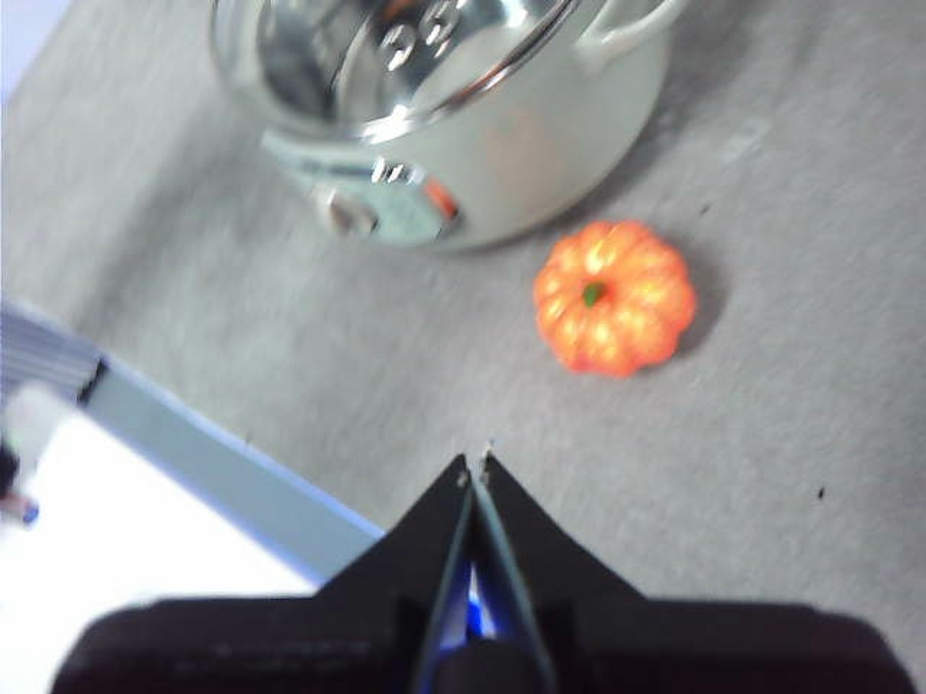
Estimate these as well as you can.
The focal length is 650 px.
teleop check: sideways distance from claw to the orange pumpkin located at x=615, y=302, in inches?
2.8 to the right
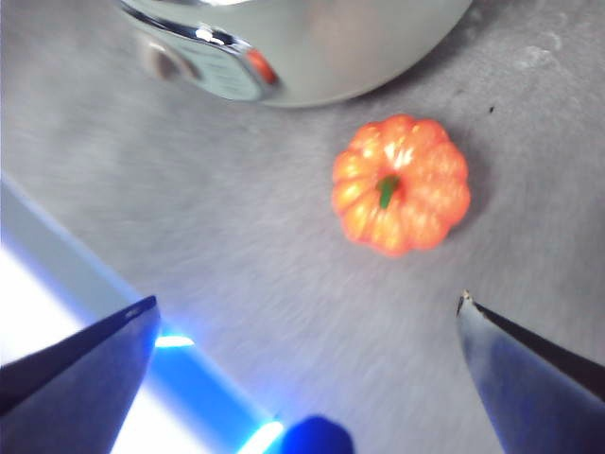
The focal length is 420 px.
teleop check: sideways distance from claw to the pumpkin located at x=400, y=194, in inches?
2.0 to the right
